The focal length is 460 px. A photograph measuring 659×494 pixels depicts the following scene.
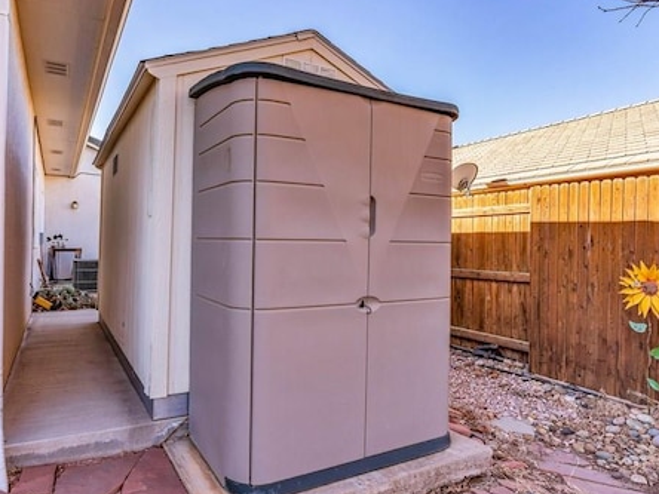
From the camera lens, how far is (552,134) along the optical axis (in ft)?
32.2

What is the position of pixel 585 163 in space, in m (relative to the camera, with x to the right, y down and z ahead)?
(3.41, -1.12, 6.27)

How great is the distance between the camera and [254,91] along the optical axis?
8.80 feet

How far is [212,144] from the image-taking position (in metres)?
3.09

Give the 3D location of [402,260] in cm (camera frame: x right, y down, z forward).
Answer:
(52, 9, 330)

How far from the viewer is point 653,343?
5.28m

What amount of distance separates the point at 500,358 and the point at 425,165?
481cm

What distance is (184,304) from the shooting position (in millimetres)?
3587

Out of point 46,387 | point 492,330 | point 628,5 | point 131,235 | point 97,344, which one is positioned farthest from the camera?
point 492,330

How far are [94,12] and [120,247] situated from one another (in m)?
2.61

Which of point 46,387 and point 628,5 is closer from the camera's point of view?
point 628,5

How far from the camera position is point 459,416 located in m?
4.69

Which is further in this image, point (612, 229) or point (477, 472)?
point (612, 229)

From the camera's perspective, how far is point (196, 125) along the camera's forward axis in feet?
11.3

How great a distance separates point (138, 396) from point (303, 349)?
1948mm

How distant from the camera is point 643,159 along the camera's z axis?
5458 millimetres

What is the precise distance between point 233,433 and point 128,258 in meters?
2.96

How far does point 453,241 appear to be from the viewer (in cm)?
812

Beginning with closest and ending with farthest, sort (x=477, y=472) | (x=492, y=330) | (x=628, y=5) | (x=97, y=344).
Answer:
(x=628, y=5) < (x=477, y=472) < (x=97, y=344) < (x=492, y=330)

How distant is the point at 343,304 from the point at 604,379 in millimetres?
4371

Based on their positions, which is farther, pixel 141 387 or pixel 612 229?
pixel 612 229

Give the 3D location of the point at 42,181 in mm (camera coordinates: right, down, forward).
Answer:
(-6959, -1589, 11030)

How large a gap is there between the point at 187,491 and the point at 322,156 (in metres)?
2.21
